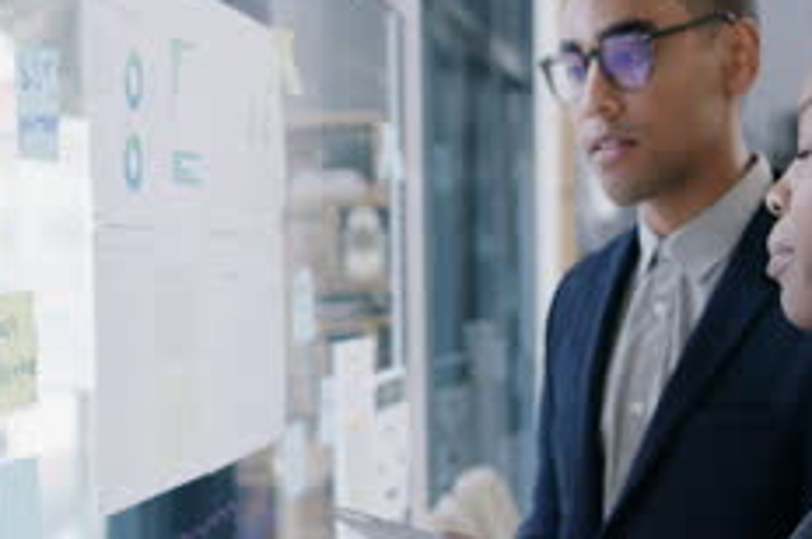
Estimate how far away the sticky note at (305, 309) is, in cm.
212.5
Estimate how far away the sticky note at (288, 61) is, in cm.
198.7
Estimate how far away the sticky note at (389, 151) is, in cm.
277.0
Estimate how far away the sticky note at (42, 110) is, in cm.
121.1
